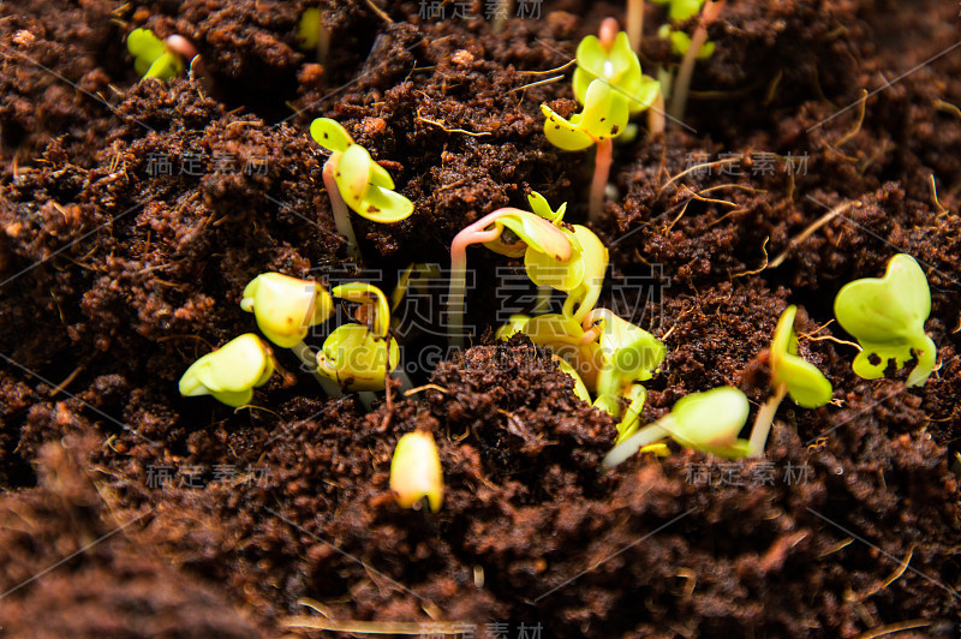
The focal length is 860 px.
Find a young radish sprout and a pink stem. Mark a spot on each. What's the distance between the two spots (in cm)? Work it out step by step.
Young radish sprout: pixel (601, 102), depth: about 12.5 cm
Pink stem: pixel (461, 269), depth: about 12.4 cm
Gap across the image: about 3.2 cm
Depth gap = 12.5 - 12.4 = 0.1 cm
Total distance = sqrt(gap across the image^2 + depth gap^2) = sqrt(3.2^2 + 0.1^2) = 3.2 cm
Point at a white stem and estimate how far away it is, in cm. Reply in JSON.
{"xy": [764, 423], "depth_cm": 11.9}
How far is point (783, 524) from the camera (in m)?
0.11
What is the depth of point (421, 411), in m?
0.12
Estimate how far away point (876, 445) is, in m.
0.12
